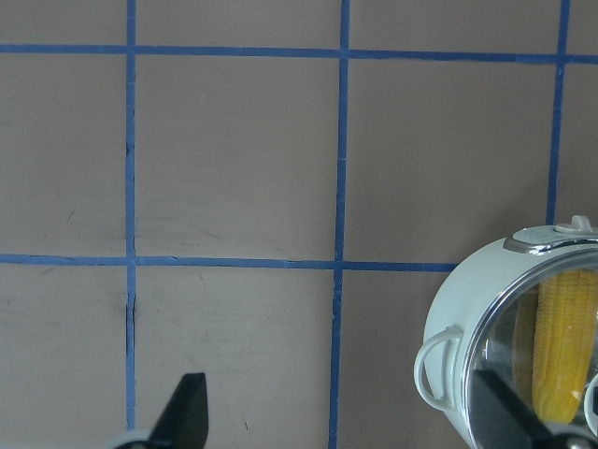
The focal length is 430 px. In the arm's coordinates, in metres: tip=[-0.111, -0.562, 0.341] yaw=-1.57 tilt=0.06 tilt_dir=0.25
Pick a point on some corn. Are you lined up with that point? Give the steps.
Corn: at (567, 299)
Where the gripper would land: (317, 261)
Gap right in the picture ≈ 0.234 m
Gap up in the picture ≈ -0.027 m
Picture right, in the arm's axes = (cos(yaw), sin(yaw)) = (cos(-1.57), sin(-1.57)) = (0.001, -1.000)
Picture up, in the arm's axes = (-sin(yaw), cos(yaw)) = (1.000, 0.001)
Move = gap right · picture right + gap up · picture up = 0.234 · (0.001, -1.000) + (-0.027) · (1.000, 0.001) = (-0.027, -0.234) m
Target = tip + move = (-0.111, -0.562) + (-0.027, -0.234) = (-0.138, -0.796) m
Distance to move = √((-0.027)² + (-0.234)²) = 0.236 m
Lined up (within 0.02 m)? 0.236 ≥ 0.02, so no
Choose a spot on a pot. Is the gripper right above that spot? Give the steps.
Pot: at (528, 323)
Where the gripper would land: (317, 261)
Gap right in the picture ≈ 0.225 m
Gap up in the picture ≈ -0.064 m
Picture right, in the arm's axes = (cos(yaw), sin(yaw)) = (cos(-1.57), sin(-1.57)) = (0.001, -1.000)
Picture up, in the arm's axes = (-sin(yaw), cos(yaw)) = (1.000, 0.001)
Move = gap right · picture right + gap up · picture up = 0.225 · (0.001, -1.000) + (-0.064) · (1.000, 0.001) = (-0.064, -0.225) m
Target = tip + move = (-0.111, -0.562) + (-0.064, -0.225) = (-0.175, -0.787) m
Distance to move = √((-0.064)² + (-0.225)²) = 0.234 m
Lined up (within 0.02 m)? 0.234 ≥ 0.02, so no
